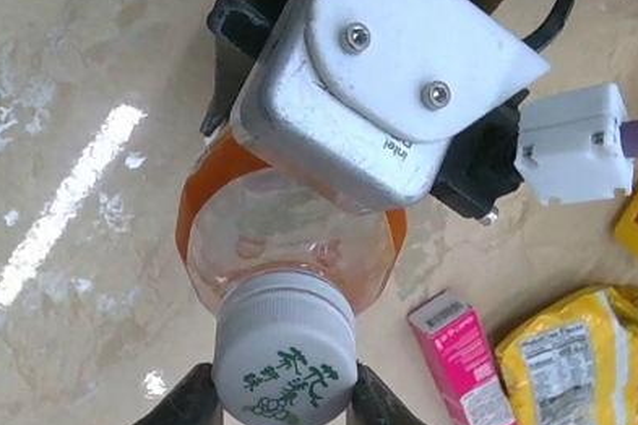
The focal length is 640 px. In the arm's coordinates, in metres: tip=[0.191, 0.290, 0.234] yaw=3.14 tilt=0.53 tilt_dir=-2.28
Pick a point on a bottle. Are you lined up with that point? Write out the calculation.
Bottle: pixel (283, 263)
Where the gripper would land: (284, 375)
Error right in the picture ≈ 0.004 m
Error up in the picture ≈ 0.023 m
Picture right, in the arm's axes = (cos(yaw), sin(yaw)) = (cos(3.14), sin(3.14)) = (-1.000, 0.002)
Picture up, in the arm's axes = (-sin(yaw), cos(yaw)) = (-0.002, -1.000)
Move = error right × picture right + error up × picture up = 0.004 × (-1.000, 0.002) + 0.023 × (-0.002, -1.000) = (-0.004, -0.023) m
Target = tip + move = (0.191, 0.290) + (-0.004, -0.023) = (0.187, 0.267) m
Length of the move = √((-0.004)² + (-0.023)²) = 0.023 m
Lined up (within 0.02 m)? 0.023 ≥ 0.02, so no
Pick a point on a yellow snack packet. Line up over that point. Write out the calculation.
Yellow snack packet: pixel (590, 369)
Where the gripper would land: (284, 375)
Error right in the picture ≈ 0.310 m
Error up in the picture ≈ -0.187 m
Picture right, in the arm's axes = (cos(yaw), sin(yaw)) = (cos(3.14), sin(3.14)) = (-1.000, 0.002)
Picture up, in the arm's axes = (-sin(yaw), cos(yaw)) = (-0.002, -1.000)
Move = error right × picture right + error up × picture up = 0.310 × (-1.000, 0.002) + (-0.187) × (-0.002, -1.000) = (-0.310, 0.188) m
Target = tip + move = (0.191, 0.290) + (-0.310, 0.188) = (-0.119, 0.478) m
Length of the move = √((-0.310)² + 0.188²) = 0.363 m
Lined up to begin with (within 0.02 m)? 0.363 ≥ 0.02, so no
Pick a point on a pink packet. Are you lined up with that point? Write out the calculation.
Pink packet: pixel (445, 321)
Where the gripper would land: (284, 375)
Error right in the picture ≈ 0.184 m
Error up in the picture ≈ -0.127 m (as if seen from straight overhead; perspective puts the point's pixel above the landing spot)
Picture right, in the arm's axes = (cos(yaw), sin(yaw)) = (cos(3.14), sin(3.14)) = (-1.000, 0.002)
Picture up, in the arm's axes = (-sin(yaw), cos(yaw)) = (-0.002, -1.000)
Move = error right × picture right + error up × picture up = 0.184 × (-1.000, 0.002) + (-0.127) × (-0.002, -1.000) = (-0.184, 0.127) m
Target = tip + move = (0.191, 0.290) + (-0.184, 0.127) = (0.007, 0.417) m
Length of the move = √((-0.184)² + 0.127²) = 0.224 m
Lined up (within 0.02 m)? 0.224 ≥ 0.02, so no
